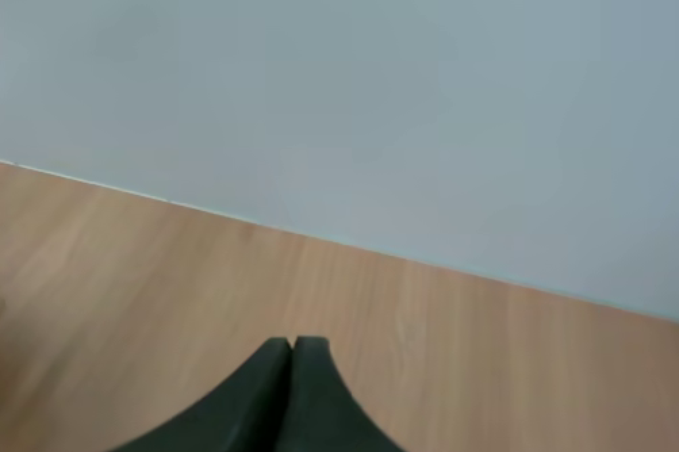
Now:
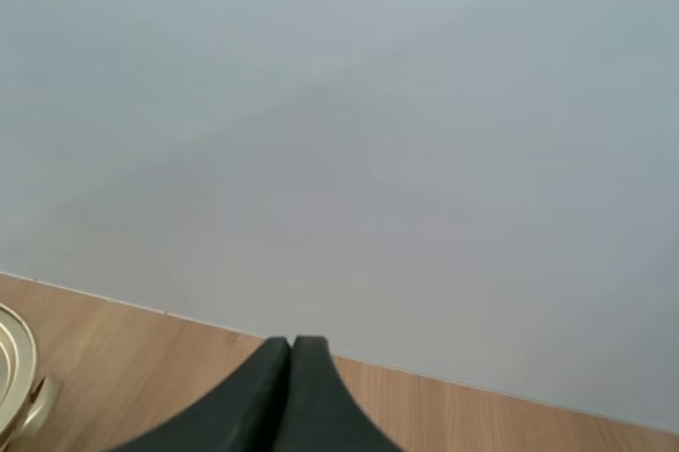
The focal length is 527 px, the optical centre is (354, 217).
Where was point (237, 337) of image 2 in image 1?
[254, 231]
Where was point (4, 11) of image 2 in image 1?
out of view
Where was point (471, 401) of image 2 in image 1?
[541, 308]
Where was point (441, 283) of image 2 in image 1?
[511, 162]
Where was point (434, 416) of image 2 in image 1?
[495, 326]
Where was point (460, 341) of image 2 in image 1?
[532, 236]
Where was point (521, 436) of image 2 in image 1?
[604, 352]
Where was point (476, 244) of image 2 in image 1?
[565, 107]
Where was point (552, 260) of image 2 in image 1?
[674, 129]
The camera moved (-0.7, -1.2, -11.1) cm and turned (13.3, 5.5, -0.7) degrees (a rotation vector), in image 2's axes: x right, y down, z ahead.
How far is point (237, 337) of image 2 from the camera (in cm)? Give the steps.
In image 1: (254, 231)
Lens distortion: small
Corrected for the turn = (254, 231) rotated by (-13.3, -5.5, 0.7) degrees = (195, 357)
Parallax in x = 195 − 237 = -42 px
Pixels from centre = 195 − 354 = -159 px
Depth = (focal length × move right − pixels from centre × move ahead) / parallax = (527 × (-0.7) − (-159) × (-11.1)) / (-42) = (-368.9 − 1764.9) / (-42) = -2133.8 / (-42) = 50.8 cm
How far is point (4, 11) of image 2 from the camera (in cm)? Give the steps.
In image 1: out of view, so can't triangulate
Estimated depth ≈ 39.6 cm
